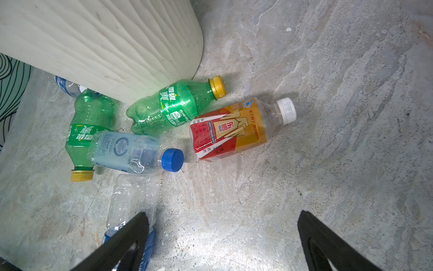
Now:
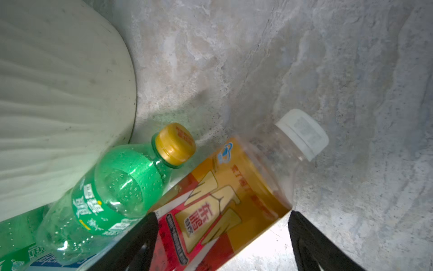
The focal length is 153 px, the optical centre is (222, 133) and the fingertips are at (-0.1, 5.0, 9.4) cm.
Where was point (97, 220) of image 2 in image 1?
[169, 104]
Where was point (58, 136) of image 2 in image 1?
[167, 61]
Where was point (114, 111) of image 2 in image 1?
[187, 66]
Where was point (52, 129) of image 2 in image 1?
[166, 57]
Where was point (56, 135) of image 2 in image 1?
[167, 60]
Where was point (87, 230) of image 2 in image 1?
[161, 108]
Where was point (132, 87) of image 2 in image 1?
[199, 59]
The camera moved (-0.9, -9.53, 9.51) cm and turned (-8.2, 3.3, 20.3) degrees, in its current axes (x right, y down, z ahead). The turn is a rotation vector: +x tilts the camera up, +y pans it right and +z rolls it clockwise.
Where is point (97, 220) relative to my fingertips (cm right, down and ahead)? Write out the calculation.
In image 1: (169, 104)
Lens distortion: small
With the camera's turn undone = (169, 104) rotated by (8.2, -3.3, -20.3) degrees = (146, 103)
Shift in y = 103 − 220 = -117 px
Pixels from centre = 103 − 133 = -30 px
Depth = (focal length × move down − pixels from centre × move ahead) / shift = (153 × (-9.53) − (-30) × 9.51) / (-117) = (-1458.09 − (-285.3)) / (-117) = -1172.79 / (-117) = 10.0 cm
Right of the camera ≈ -8.2 cm
Down from the camera ≈ 5.3 cm
From the fingertips = (right, down, depth) − fingertips = (-8.2, 5.3, 10.0) − (-0.1, 5.0, 9.4) = (-8.1, 0.3, 0.6) cm
Between the fingers? no
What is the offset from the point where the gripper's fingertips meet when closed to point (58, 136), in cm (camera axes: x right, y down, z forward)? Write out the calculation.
In image 1: (167, 61)
Lens distortion: small, but non-square pixels can throw off triangulation
Depth by eye ≈ 11.0 cm
Right of the camera = (x − centre x) × depth / focal length = (58 − 222) × 11.0 / 153 = -11.8 cm
Down from the camera = (y − centre y) × depth / focal length = (136 − 133) × 11.0 / 153 = 0.2 cm
From the fingertips = (right, down, depth) − fingertips = (-11.8, 0.2, 11.0) − (-0.1, 5.0, 9.4) = (-11.7, -4.8, 1.6) cm
Between the fingers? no
